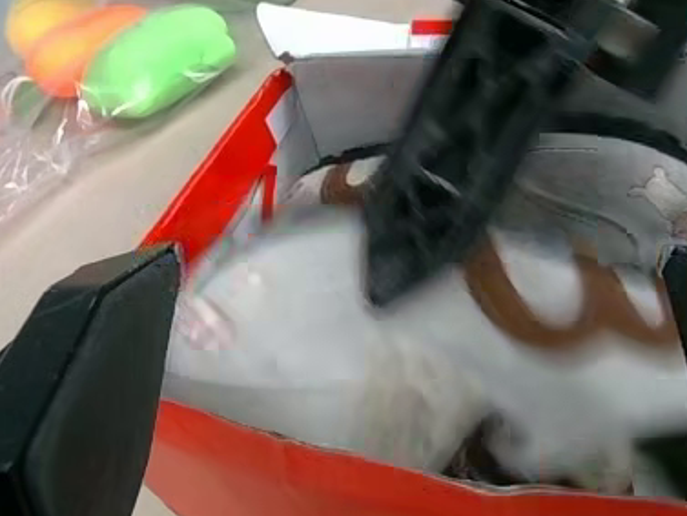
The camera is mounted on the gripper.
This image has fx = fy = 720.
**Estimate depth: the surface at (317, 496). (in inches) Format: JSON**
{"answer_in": 6.1}

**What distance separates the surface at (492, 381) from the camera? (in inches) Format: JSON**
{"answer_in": 6.5}

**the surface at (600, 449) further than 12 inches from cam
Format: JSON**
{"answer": false}

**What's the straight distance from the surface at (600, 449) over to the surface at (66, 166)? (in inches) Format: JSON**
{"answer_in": 12.9}

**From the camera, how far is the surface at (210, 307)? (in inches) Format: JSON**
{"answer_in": 7.5}

